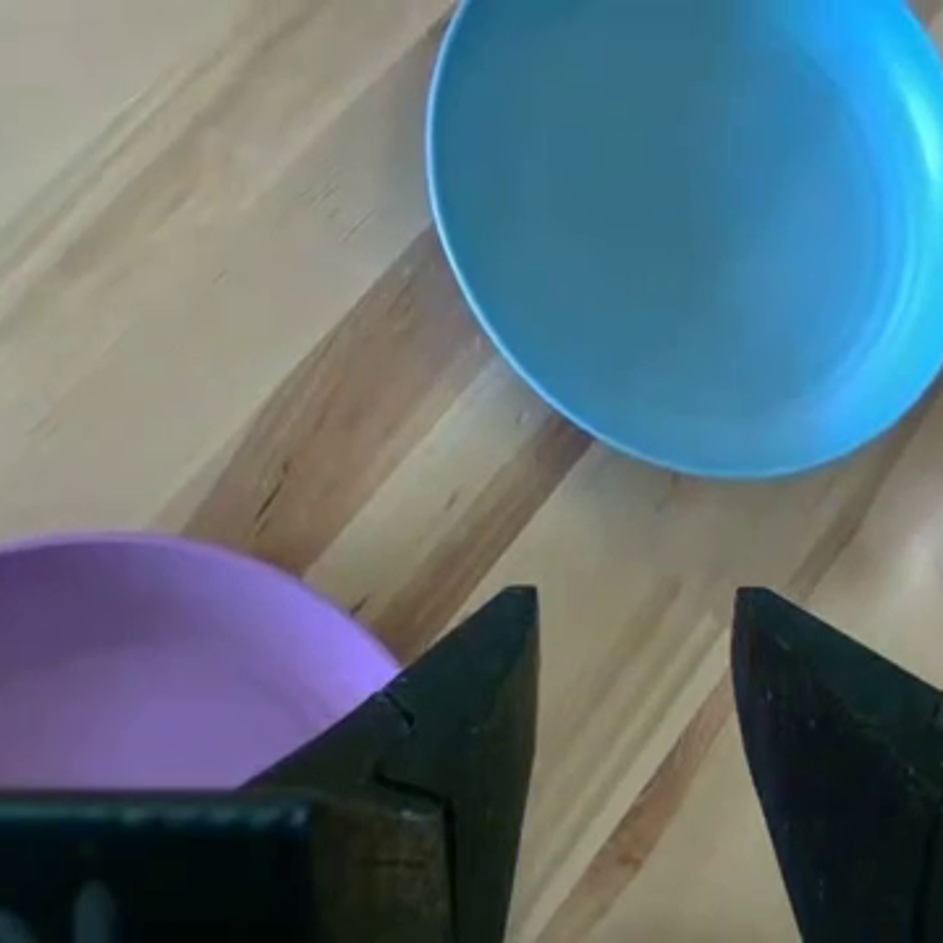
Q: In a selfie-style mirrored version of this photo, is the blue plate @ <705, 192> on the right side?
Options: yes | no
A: no
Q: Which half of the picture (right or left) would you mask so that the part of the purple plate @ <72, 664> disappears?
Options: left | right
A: left
